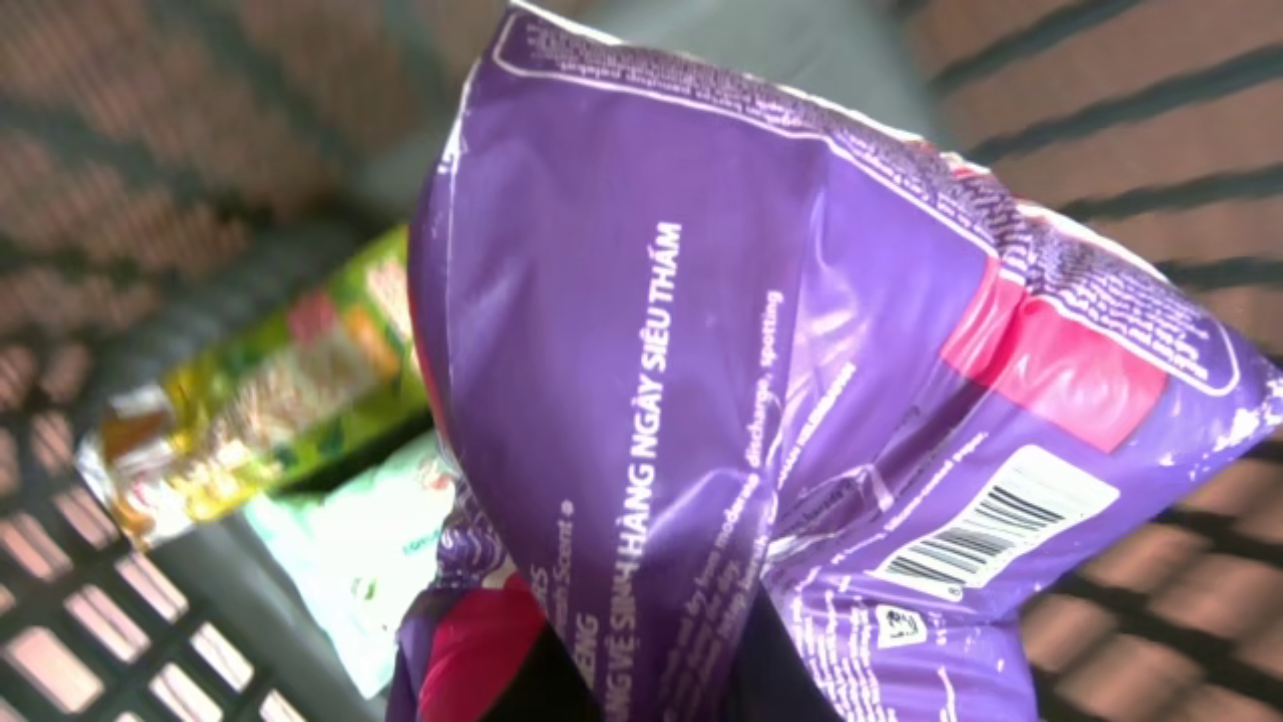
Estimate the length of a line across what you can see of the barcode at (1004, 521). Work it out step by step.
Actual span ≈ 3.1 cm
Edges: (915, 589), (1077, 467)
Span in pixels = √((1077 - 915)² + (589 - 467)²) = 203 px
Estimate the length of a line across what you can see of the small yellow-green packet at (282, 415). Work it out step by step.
Actual span ≈ 5.2 cm
Edges: (235, 337), (314, 469)
Span in pixels = √((314 - 235)² + (469 - 337)²) = 154 px
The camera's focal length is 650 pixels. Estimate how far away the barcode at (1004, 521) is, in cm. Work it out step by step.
Depth = focal length × actual span / span in pixels = 650 × 3.1 / 203 = 9.9 cm
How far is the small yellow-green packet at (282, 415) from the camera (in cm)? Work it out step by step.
Depth = focal length × actual span / span in pixels = 650 × 5.2 / 154 = 21.9 cm
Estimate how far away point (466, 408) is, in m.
0.08
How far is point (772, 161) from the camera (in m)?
0.08
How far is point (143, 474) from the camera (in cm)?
21.0
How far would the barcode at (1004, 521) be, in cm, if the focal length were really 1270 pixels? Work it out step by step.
Depth = focal length × actual span / span in pixels = 1270 × 3.1 / 203 = 19.4 cm
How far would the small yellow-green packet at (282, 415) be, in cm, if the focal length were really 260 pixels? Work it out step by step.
Depth = focal length × actual span / span in pixels = 260 × 5.2 / 154 = 8.8 cm
